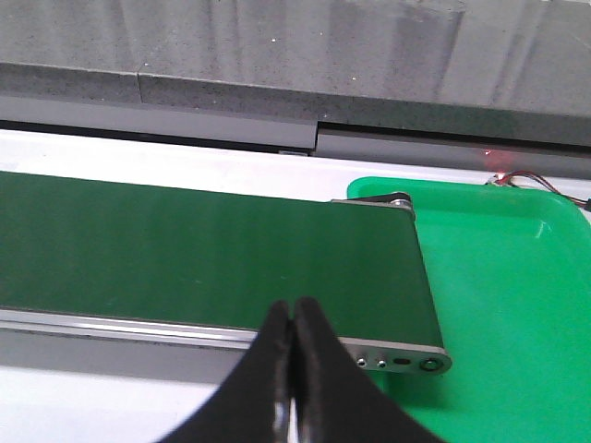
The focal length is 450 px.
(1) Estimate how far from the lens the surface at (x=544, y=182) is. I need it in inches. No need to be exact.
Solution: 23 in
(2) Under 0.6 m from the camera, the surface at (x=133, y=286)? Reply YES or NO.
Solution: YES
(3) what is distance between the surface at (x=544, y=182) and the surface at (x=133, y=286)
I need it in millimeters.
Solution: 520 mm
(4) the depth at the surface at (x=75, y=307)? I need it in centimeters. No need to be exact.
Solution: 31 cm
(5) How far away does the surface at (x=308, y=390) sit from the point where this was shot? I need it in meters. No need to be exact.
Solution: 0.08 m
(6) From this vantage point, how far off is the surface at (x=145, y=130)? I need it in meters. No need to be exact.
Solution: 0.61 m
